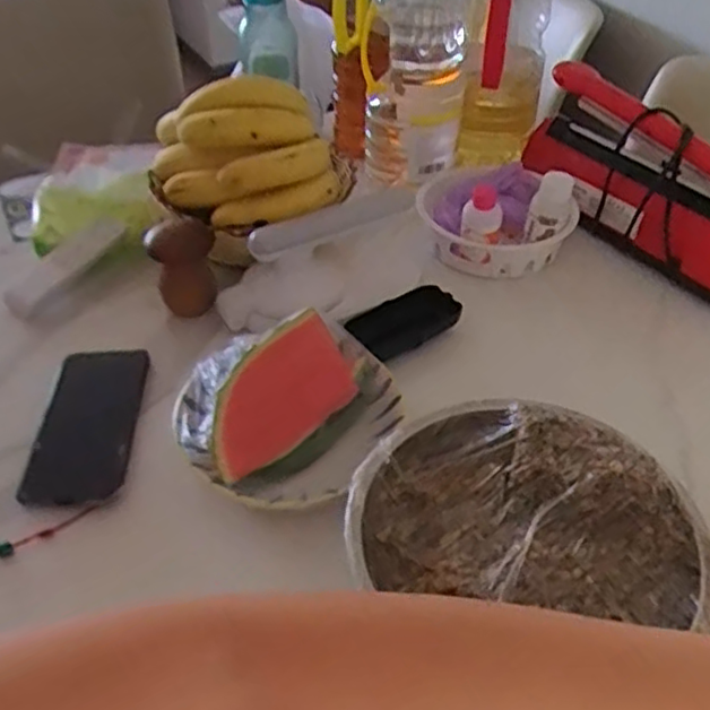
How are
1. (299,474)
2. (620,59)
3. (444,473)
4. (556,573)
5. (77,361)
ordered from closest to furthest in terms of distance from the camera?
(556,573), (444,473), (299,474), (77,361), (620,59)

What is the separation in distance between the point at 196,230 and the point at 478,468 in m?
0.33

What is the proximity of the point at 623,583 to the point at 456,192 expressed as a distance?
466mm

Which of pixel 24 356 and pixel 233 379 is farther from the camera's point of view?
pixel 24 356

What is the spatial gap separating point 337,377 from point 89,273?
0.31 meters

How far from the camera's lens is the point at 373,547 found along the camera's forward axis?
17.86 inches

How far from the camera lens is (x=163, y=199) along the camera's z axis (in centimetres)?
70.8

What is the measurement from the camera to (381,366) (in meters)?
0.59

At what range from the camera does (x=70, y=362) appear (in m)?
0.64

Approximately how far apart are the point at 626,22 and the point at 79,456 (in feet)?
2.95

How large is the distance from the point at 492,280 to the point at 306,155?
214mm

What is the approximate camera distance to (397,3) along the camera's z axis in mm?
705

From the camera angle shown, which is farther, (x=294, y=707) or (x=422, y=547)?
(x=422, y=547)

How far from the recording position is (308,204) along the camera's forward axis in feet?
2.22

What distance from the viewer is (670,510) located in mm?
440

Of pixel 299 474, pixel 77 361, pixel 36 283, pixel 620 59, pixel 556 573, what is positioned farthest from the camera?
pixel 620 59

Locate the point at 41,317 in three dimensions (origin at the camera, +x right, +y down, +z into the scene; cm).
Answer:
(-31.2, -3.8, 72.4)

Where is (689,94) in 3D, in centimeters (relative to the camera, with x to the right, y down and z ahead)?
(40.3, -31.4, 87.7)

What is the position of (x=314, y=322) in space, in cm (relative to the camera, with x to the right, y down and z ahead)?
(-3.1, -2.5, 56.8)

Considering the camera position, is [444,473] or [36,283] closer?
[444,473]

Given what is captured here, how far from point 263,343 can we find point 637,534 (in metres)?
0.29

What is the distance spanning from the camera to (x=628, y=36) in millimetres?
1000

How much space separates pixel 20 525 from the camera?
1.718 ft
